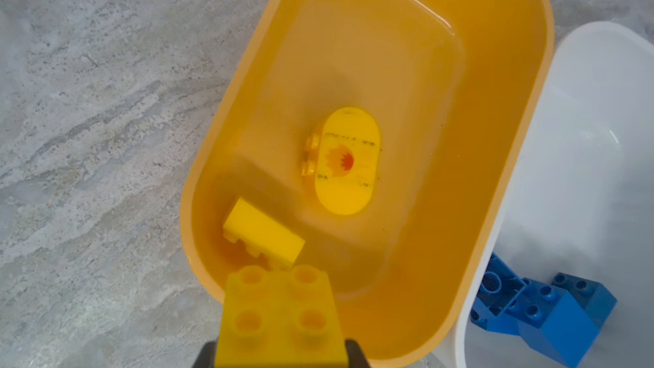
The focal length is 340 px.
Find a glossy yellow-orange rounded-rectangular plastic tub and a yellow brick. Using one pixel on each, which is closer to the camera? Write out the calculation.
Glossy yellow-orange rounded-rectangular plastic tub: pixel (404, 27), depth ≈ 25.4 cm
Yellow brick: pixel (281, 352), depth ≈ 8.0 cm
Comparison: 8.0 < 25.4
Answer: yellow brick
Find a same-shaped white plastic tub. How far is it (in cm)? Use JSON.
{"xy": [622, 185], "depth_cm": 27.9}
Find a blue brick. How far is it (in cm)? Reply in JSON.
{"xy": [588, 291], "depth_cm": 24.7}
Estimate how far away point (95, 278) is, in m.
0.216
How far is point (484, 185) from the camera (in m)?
0.202
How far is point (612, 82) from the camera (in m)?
0.250
